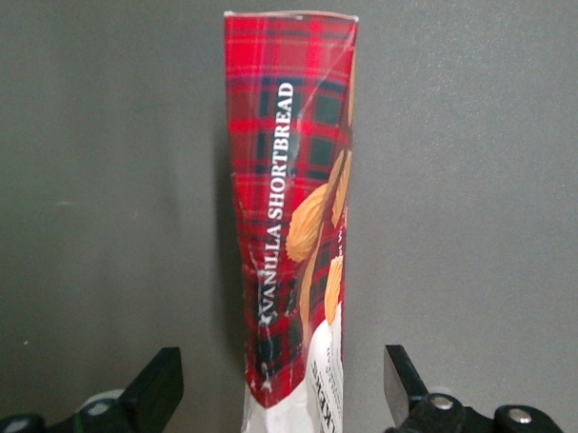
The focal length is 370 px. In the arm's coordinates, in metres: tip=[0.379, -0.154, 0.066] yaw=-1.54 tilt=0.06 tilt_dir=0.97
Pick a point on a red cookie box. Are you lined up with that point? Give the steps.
Red cookie box: at (296, 220)
Spot straight below the gripper: (280, 351)
Offset right in the image ≈ 0.012 m
Offset up in the image ≈ 0.063 m
Image right, in the arm's axes = (cos(yaw), sin(yaw)) = (cos(-1.54), sin(-1.54)) = (0.031, -1.000)
Image up, in the arm's axes = (-sin(yaw), cos(yaw)) = (1.000, 0.031)
Move = offset right × image right + offset up × image up = 0.012 × (0.031, -1.000) + 0.063 × (1.000, 0.031) = (0.063, -0.010) m
Goal = tip + move = (0.379, -0.154) + (0.063, -0.010) = (0.442, -0.164) m
Length of the move = √(0.063² + (-0.010)²) = 0.064 m
Lined up (within 0.02 m)? 0.064 ≥ 0.02, so no
